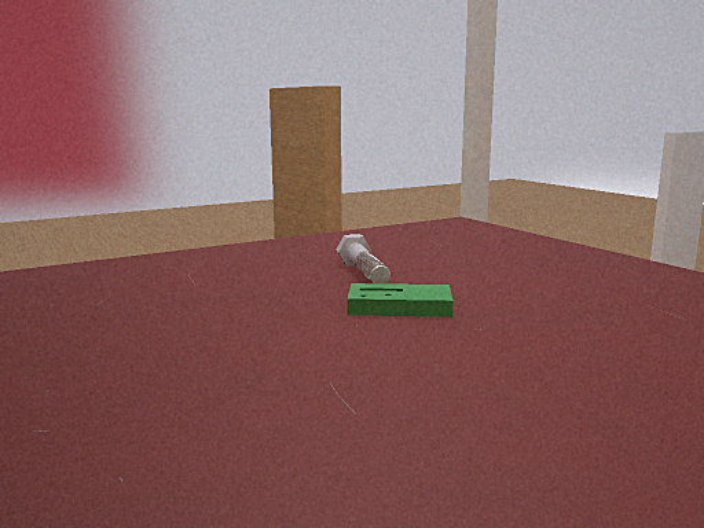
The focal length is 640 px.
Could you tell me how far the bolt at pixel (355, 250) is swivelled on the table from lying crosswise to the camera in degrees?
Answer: 77
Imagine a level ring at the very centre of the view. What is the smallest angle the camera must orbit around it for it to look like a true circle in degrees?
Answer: 76
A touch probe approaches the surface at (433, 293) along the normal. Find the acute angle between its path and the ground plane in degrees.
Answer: 89
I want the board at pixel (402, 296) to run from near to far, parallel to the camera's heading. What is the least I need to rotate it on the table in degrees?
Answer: 85
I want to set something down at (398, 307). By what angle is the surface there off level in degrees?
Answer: 89
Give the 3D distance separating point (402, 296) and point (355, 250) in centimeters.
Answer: 13.2
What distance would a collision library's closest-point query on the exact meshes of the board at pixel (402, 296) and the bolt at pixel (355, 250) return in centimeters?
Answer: 1.7
